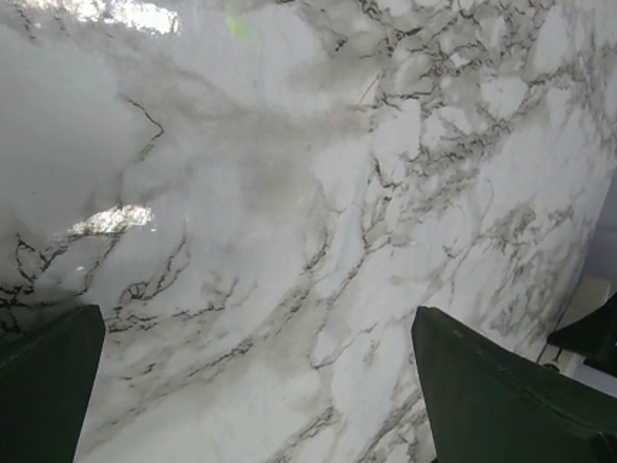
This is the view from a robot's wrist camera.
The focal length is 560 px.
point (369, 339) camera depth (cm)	29.6
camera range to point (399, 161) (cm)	26.4
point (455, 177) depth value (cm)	32.2
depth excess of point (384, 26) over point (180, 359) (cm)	3.8
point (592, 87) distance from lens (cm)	50.1
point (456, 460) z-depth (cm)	11.7
